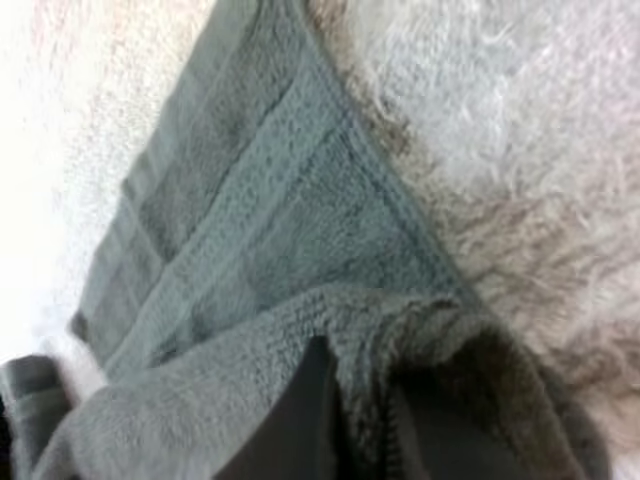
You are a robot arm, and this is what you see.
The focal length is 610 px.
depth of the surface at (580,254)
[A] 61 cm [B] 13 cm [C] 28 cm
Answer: [B]
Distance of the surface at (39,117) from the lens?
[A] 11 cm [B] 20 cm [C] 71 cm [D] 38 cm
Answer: [D]
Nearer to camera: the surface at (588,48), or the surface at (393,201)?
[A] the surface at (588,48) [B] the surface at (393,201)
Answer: [A]
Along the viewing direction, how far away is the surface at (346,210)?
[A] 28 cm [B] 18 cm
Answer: [B]
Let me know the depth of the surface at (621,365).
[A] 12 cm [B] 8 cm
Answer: [A]
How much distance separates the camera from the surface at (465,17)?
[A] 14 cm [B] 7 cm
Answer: [A]
